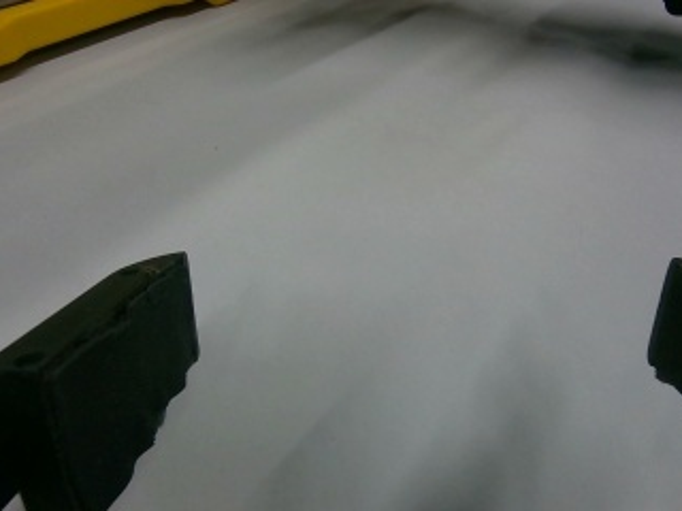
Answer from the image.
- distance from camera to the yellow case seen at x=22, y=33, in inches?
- approximately 9.0 in
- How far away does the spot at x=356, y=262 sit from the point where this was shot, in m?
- approximately 0.169 m
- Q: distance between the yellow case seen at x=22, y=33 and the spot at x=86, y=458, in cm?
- approximately 23.7 cm
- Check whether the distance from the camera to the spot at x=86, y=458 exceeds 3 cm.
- yes
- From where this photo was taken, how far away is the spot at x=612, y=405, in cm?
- approximately 13.6 cm
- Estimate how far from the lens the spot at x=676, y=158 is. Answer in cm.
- approximately 21.6 cm
